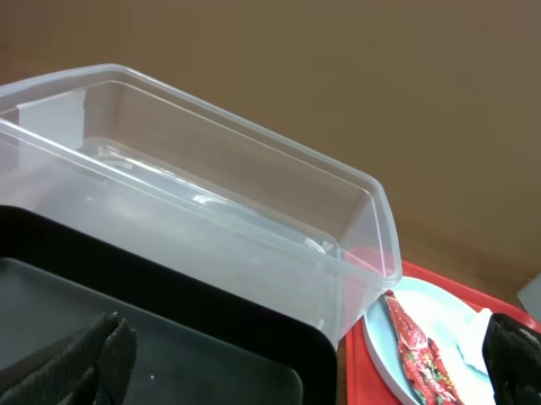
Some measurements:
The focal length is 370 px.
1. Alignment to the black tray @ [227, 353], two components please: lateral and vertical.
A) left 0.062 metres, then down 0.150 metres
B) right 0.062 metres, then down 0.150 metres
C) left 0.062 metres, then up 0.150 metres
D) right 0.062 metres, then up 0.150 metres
A) left 0.062 metres, then down 0.150 metres
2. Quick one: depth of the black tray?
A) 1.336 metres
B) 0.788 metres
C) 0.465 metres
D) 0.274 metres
D) 0.274 metres
